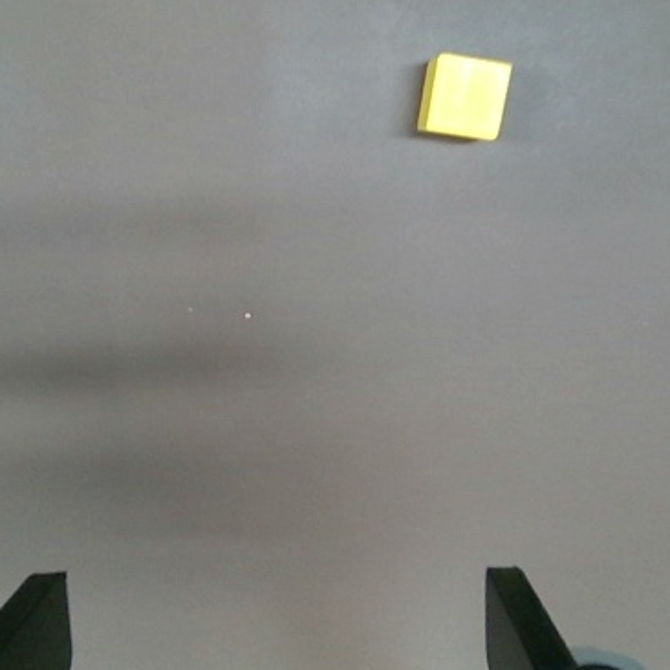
Report the depth value at the yellow block. [cm]
47.0 cm
Let me know whether the yellow block exceeds 4 cm in width. Yes or no?
Yes
